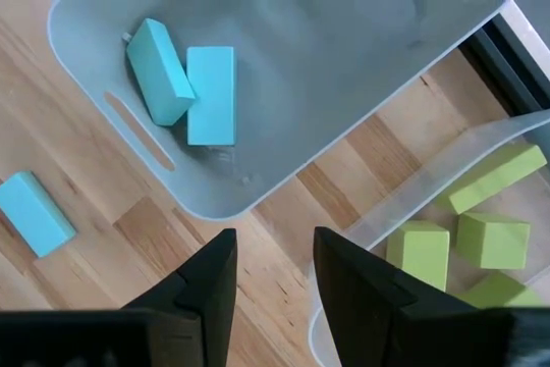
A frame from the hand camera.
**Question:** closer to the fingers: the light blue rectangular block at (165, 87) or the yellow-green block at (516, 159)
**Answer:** the light blue rectangular block

